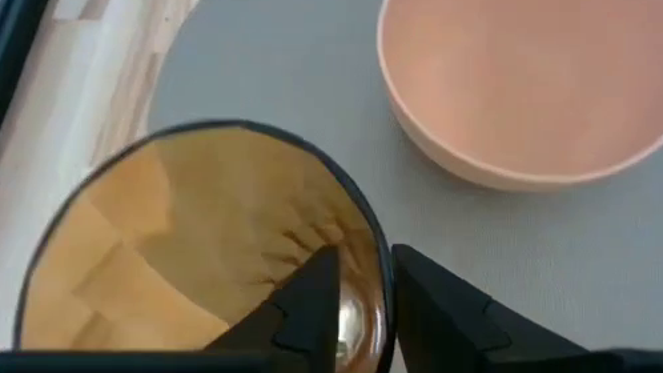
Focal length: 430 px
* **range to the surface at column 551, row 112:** 258 millimeters
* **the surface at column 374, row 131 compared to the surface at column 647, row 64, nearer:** The surface at column 647, row 64
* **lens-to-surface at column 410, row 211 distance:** 259 millimeters
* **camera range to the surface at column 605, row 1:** 233 millimeters
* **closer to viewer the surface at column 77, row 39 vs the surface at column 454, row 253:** The surface at column 454, row 253
